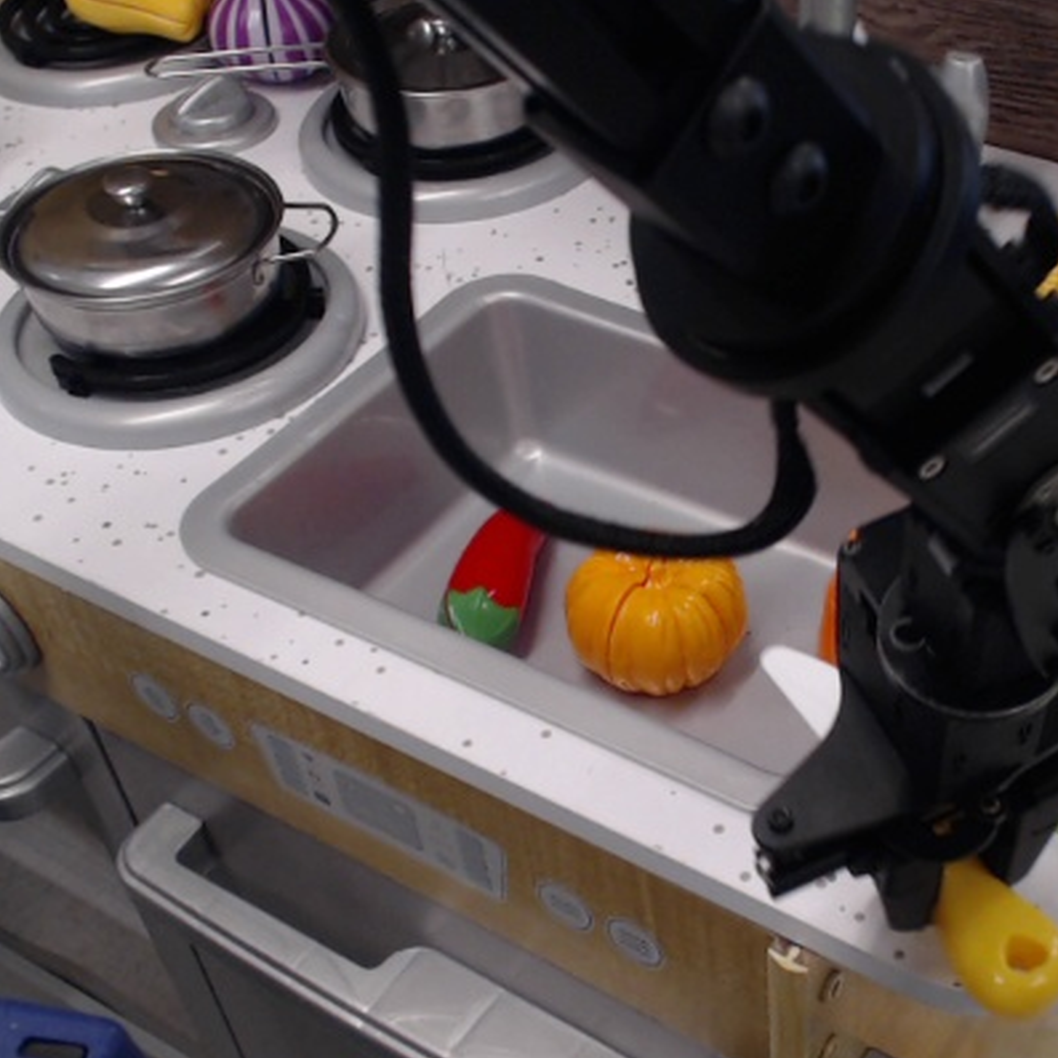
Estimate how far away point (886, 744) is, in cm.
36.5
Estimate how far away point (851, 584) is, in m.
0.35
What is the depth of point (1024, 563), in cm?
27.0
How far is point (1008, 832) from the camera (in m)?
0.40
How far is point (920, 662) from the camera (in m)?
0.32
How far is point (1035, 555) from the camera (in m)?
0.27
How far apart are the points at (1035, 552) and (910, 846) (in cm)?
11.6
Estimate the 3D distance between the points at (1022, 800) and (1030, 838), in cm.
1.6
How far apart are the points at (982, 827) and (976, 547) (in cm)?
13.6
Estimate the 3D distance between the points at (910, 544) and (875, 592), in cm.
2.5
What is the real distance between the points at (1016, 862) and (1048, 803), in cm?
2.8
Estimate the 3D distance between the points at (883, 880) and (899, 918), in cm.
2.5
